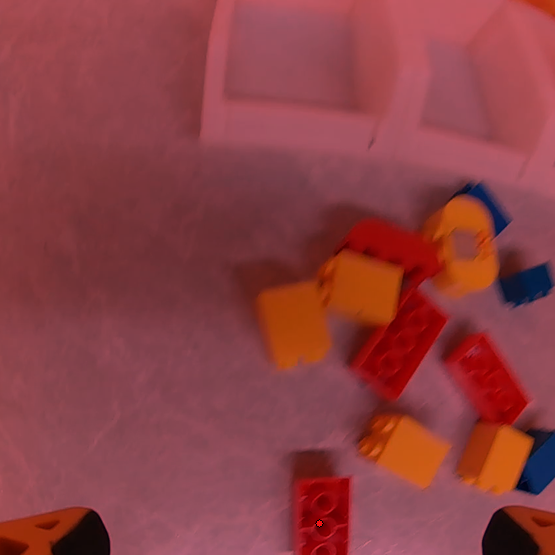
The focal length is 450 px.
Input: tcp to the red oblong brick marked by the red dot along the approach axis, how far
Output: Still 3.6in.
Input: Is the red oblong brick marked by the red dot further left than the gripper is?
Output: No
